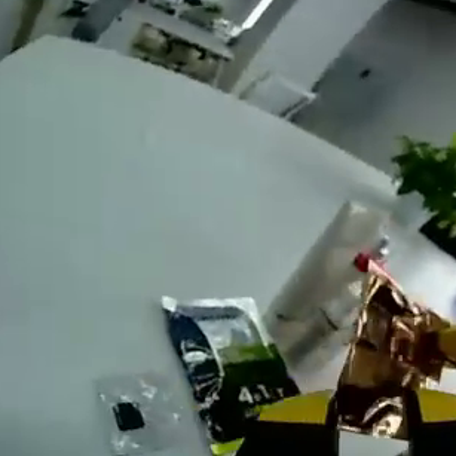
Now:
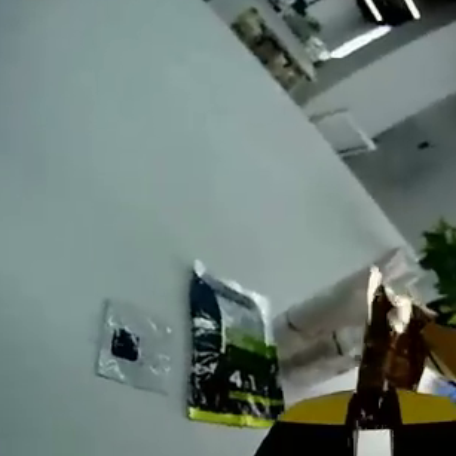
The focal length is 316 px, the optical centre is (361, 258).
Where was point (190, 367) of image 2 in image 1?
[197, 405]
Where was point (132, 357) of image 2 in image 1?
[140, 423]
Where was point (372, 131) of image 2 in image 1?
[308, 82]
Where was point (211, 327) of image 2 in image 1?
[202, 356]
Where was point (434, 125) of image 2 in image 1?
[369, 50]
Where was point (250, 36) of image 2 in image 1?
[156, 48]
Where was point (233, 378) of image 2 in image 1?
[242, 396]
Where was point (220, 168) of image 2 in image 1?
[158, 192]
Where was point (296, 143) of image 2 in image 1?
[231, 127]
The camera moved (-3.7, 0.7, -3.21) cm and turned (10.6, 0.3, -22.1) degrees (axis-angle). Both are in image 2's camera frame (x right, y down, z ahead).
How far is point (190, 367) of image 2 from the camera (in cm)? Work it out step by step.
In image 1: (197, 405)
Lens distortion: too large to triangulate
Depth by eye ≈ 22.9 cm
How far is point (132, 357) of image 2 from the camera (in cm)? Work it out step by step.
In image 1: (140, 423)
Lens distortion: too large to triangulate
Depth by eye ≈ 18.2 cm
